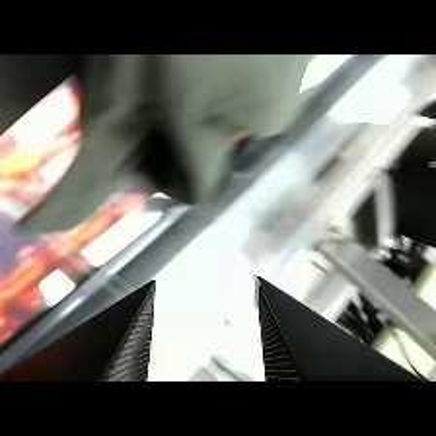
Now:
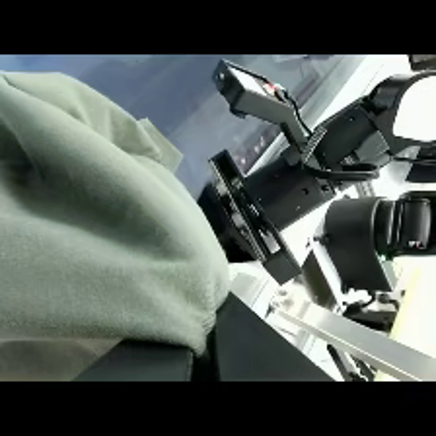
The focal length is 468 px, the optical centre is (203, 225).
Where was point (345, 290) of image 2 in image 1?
[393, 234]
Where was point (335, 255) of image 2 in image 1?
[401, 195]
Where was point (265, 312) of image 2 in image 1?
[307, 246]
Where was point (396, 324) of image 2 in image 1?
[424, 275]
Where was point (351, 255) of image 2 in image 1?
[421, 201]
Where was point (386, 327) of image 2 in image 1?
[411, 274]
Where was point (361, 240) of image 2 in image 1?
out of view
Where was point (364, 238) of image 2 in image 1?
out of view
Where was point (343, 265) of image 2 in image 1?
[405, 208]
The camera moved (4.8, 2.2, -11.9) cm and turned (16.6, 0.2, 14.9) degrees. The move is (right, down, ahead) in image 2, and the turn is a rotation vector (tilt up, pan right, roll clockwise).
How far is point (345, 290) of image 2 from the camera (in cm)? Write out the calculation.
Same point in image 1: (393, 234)
Lens distortion: small
With the camera's turn undone = (393, 234) rotated by (-16.6, -0.2, -14.9) degrees = (411, 321)
Disparity in x = 411 − 345 = 66 px
Pixels from centre = 411 − 203 = 208 px
Depth = (focal length × move right − pixels from centre × move ahead) / disparity = (468 × 4.8 − 208 × (-11.9)) / 66 = (2246.4 − (-2475.2)) / 66 = 4721.6 / 66 = 71.5 cm
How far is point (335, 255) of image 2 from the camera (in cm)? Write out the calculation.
Same point in image 1: (401, 195)
Lens distortion: small
With the camera's turn undone = (401, 195) rotated by (-16.6, -0.2, -14.9) degrees = (404, 280)
Disparity in x = 404 − 335 = 69 px
Pixels from centre = 404 − 203 = 201 px
Depth = (focal length × move right − pixels from centre × move ahead) / disparity = (468 × 4.8 − 201 × (-11.9)) / 69 = (2246.4 − (-2391.9)) / 69 = 4638.3 / 69 = 67.2 cm
